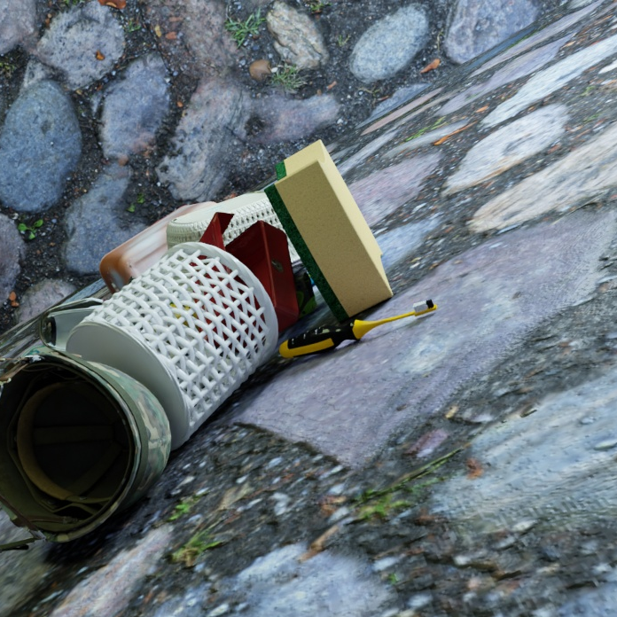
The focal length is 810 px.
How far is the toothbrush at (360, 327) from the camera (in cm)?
93.5
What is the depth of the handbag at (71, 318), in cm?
136.1
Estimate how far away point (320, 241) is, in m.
1.06
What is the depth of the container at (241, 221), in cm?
140.1
